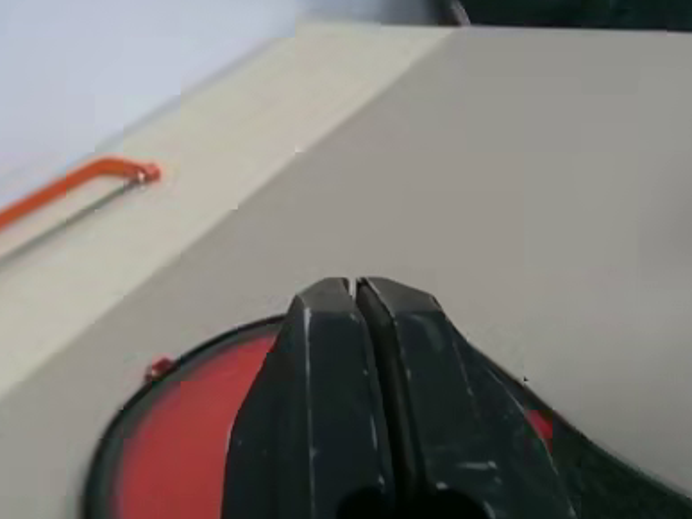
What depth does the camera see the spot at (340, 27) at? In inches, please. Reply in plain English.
Along the camera's viewing axis, the spot at (340, 27) is 29.9 inches out.

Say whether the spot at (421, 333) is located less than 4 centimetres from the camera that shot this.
no

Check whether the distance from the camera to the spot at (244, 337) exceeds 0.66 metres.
no

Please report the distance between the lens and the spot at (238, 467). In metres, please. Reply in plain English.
The estimated depth of the spot at (238, 467) from the camera is 0.068 metres.

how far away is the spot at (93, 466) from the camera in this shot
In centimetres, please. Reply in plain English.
The range from the camera to the spot at (93, 466) is 29.4 centimetres.

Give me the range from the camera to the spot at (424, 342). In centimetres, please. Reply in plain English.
The distance between the lens and the spot at (424, 342) is 7.6 centimetres.

